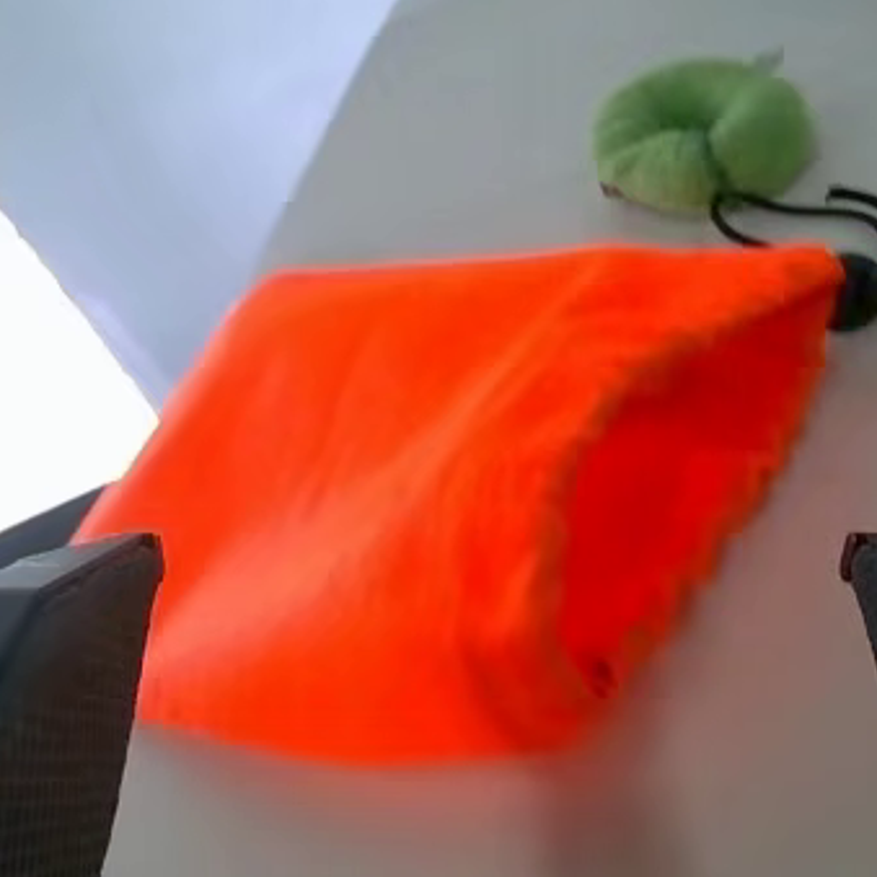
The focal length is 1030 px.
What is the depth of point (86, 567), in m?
0.09
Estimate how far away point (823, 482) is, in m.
0.19
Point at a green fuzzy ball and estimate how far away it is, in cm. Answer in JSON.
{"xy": [702, 128], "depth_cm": 30.2}
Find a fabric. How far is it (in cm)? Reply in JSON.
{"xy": [438, 490], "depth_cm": 18.9}
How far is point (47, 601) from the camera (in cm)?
7.7
